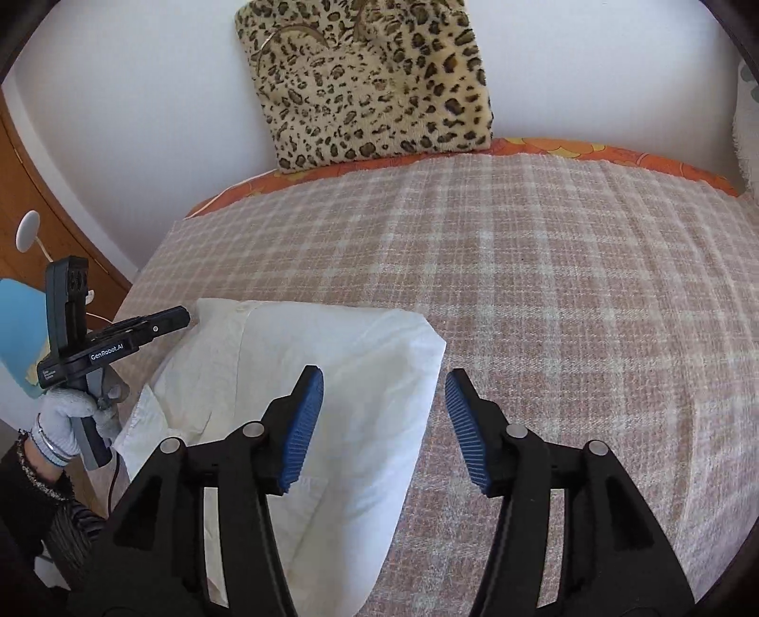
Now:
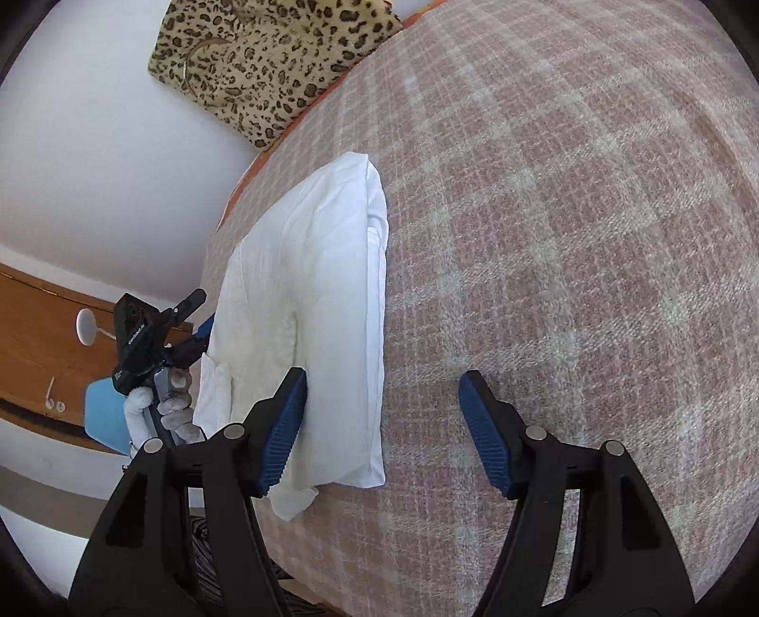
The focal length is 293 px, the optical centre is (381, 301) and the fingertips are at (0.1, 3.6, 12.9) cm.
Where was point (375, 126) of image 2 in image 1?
[434, 265]
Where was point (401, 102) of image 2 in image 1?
[470, 258]
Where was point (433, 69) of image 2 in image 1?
[515, 242]
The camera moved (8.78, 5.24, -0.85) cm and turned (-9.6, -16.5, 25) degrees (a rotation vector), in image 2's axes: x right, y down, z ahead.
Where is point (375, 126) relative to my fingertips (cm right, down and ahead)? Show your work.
Match in image 1: (434, 265)
Lens distortion: large, but it has little effect on this depth
Without the rotation = (434, 265) rotated by (9.6, 16.5, -25) degrees = (495, 167)
Disparity in x = 495 - 375 = 120 px
Pixels from centre = 495 - 381 = 114 px
Depth = (focal length · move right - pixels from centre · move ahead) / disparity = (293 · 8.78 - 114 · (-0.85)) / 120 = (2572.54 - (-96.9)) / 120 = 2669.44 / 120 = 22.2 cm
Right of the camera ≈ -0.5 cm
Down from the camera ≈ -15.2 cm
From the fingertips = (right, down, depth) - fingertips = (-0.5, -15.2, 22.2) - (0.1, 3.6, 12.9) = (-0.6, -18.8, 9.3) cm
Between the fingers? no
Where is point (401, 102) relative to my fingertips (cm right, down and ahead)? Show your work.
Match in image 1: (470, 258)
Lens distortion: large, but it has little effect on this depth
Without the rotation = (470, 258) rotated by (9.6, 16.5, -25) degrees = (534, 136)
Disparity in x = 534 - 401 = 133 px
Pixels from centre = 534 - 381 = 153 px
Depth = (focal length · move right - pixels from centre · move ahead) / disparity = (293 · 8.78 - 153 · (-0.85)) / 133 = (2572.54 - (-130.05)) / 133 = 2702.59 / 133 = 20.3 cm
Right of the camera ≈ 1.6 cm
Down from the camera ≈ -16.5 cm
From the fingertips = (right, down, depth) - fingertips = (1.6, -16.5, 20.3) - (0.1, 3.6, 12.9) = (1.5, -20.1, 7.4) cm
Between the fingers? no
